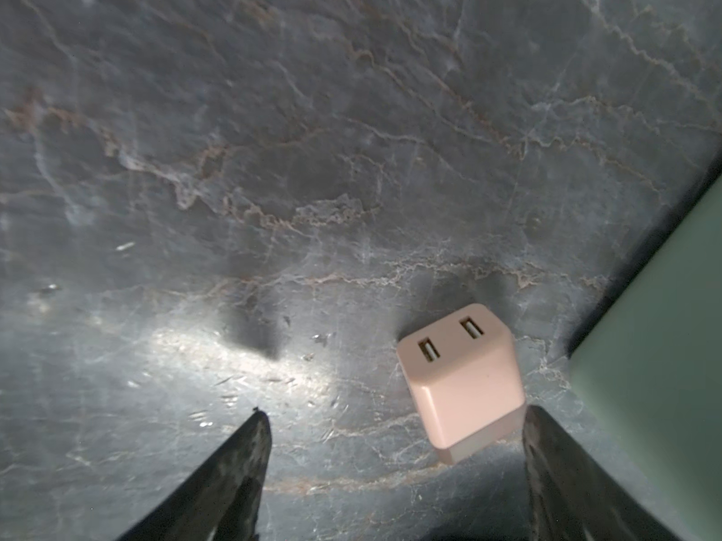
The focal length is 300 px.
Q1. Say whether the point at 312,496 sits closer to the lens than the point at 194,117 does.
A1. no

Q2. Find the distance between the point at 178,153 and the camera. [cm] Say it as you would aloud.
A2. eight centimetres

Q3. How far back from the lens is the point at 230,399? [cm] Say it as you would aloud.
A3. eleven centimetres

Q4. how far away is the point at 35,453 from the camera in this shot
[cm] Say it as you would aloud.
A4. eleven centimetres

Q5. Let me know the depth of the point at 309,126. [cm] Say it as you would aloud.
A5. nine centimetres

